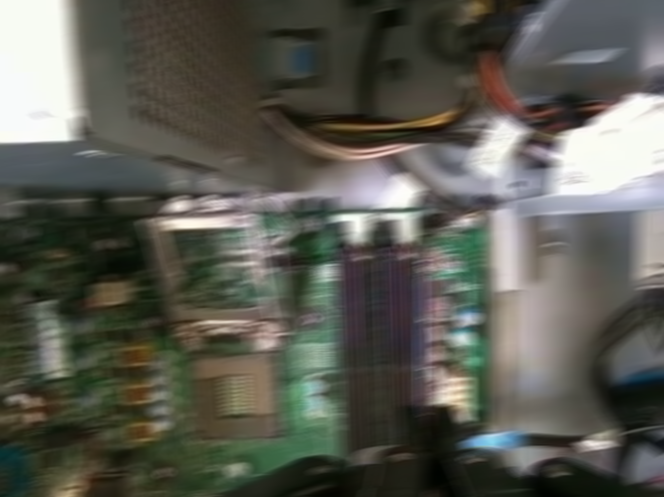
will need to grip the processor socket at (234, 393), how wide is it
Approximately 0.040 m.
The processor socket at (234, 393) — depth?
Roughly 0.230 m from the viewpoint.
